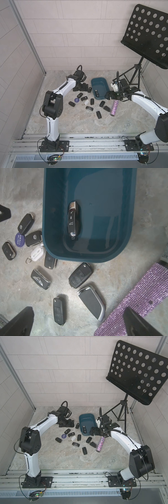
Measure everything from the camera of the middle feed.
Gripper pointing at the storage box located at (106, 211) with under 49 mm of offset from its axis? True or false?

False

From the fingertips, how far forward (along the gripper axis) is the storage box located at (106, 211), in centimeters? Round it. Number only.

17

